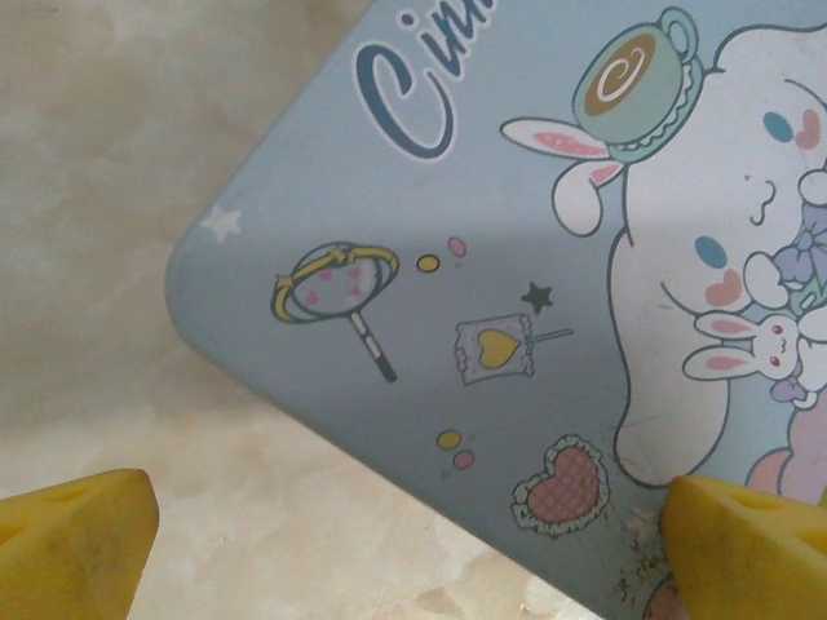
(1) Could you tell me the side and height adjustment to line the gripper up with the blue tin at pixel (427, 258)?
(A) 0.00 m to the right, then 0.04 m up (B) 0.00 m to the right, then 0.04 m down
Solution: A
